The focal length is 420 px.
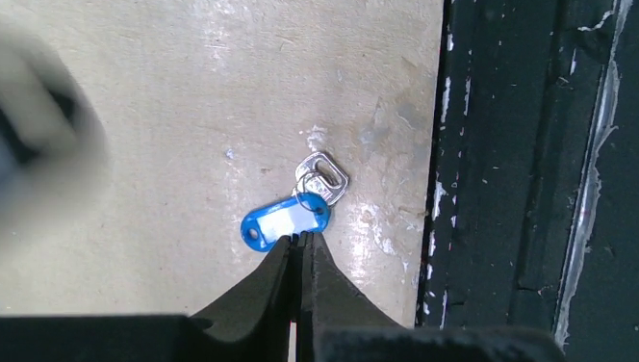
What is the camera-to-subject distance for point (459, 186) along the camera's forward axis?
18.7cm

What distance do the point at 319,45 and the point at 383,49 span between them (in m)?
0.03

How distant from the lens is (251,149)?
20.5 centimetres

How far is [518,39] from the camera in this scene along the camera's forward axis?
16.4 centimetres

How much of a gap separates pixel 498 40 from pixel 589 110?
0.152 ft

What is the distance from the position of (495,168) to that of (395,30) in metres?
0.07

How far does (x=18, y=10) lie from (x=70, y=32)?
31 mm

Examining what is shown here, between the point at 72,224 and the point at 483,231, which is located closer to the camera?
the point at 483,231

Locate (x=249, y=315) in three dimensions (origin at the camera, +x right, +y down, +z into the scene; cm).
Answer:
(-1.3, 2.5, 8.0)

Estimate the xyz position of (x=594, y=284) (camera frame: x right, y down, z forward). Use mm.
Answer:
(122, 46, 182)

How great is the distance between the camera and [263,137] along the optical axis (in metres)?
0.20

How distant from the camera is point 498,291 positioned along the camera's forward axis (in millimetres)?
197

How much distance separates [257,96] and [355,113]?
0.155 feet

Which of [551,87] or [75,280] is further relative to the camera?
[75,280]

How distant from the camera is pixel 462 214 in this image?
19.0 cm

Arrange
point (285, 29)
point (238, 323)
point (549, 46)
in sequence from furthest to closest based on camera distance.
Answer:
1. point (285, 29)
2. point (549, 46)
3. point (238, 323)

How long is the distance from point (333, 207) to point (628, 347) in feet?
0.49

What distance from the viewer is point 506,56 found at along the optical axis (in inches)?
6.55

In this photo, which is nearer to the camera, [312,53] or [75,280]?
[312,53]

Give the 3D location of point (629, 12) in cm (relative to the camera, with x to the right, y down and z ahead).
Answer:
(11.6, -6.3, 15.0)

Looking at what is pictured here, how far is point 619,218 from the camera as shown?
0.563ft

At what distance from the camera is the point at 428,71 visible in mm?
177

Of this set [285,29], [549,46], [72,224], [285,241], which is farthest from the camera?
[72,224]
